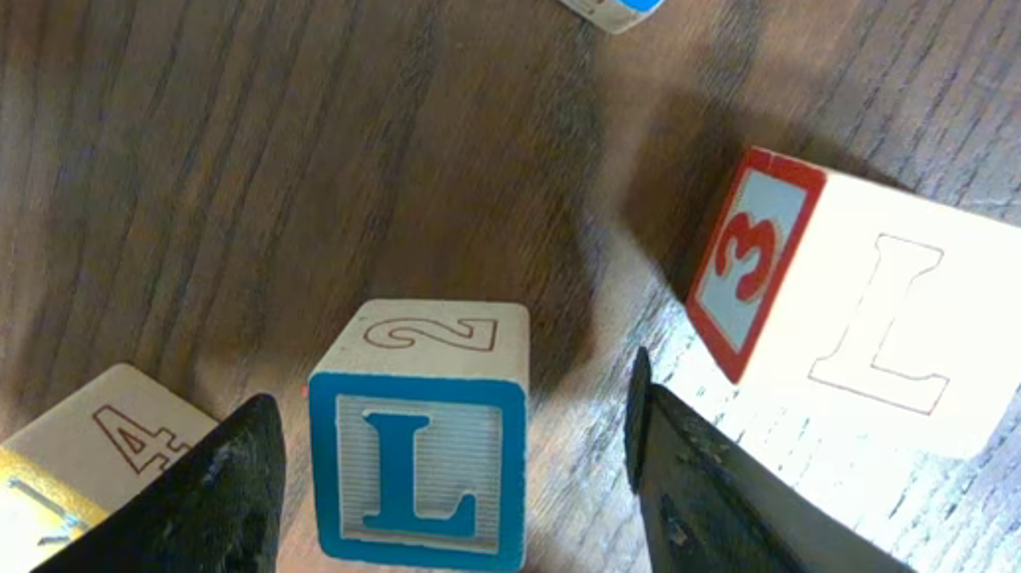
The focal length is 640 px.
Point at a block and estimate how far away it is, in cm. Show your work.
Location: (878, 300)
Edges: (839, 418), (916, 196)
Size in pixels = √((916 - 839)² + (418 - 196)²) = 235 px
Actual size ≈ 2.8 cm
Depth = focal length × actual size / size in pixels = 640 × 2.8 / 235 = 7.6 cm
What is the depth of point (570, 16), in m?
0.103
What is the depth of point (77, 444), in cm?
10.4
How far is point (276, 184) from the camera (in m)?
0.116
